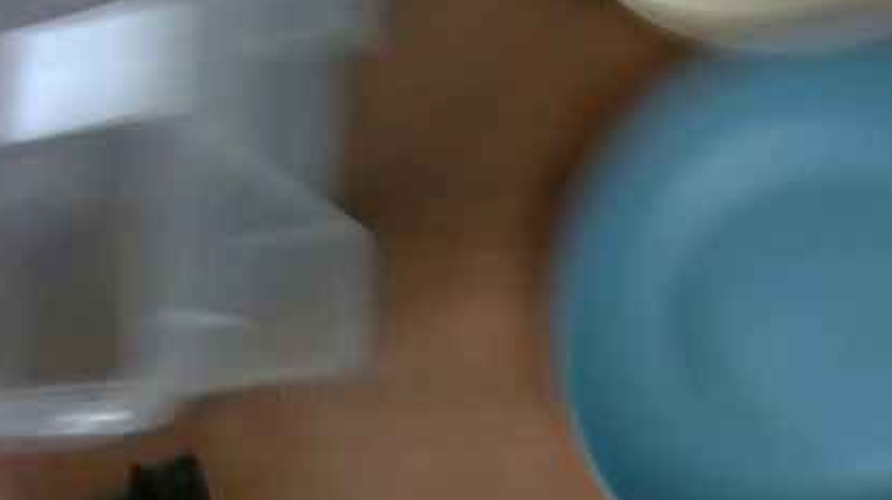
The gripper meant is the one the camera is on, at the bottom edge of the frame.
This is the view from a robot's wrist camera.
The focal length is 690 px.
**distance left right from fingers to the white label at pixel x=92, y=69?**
265 millimeters left

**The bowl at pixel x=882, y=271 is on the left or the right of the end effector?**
right

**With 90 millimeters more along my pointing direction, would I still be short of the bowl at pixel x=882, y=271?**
yep

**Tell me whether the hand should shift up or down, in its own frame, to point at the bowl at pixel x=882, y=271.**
down

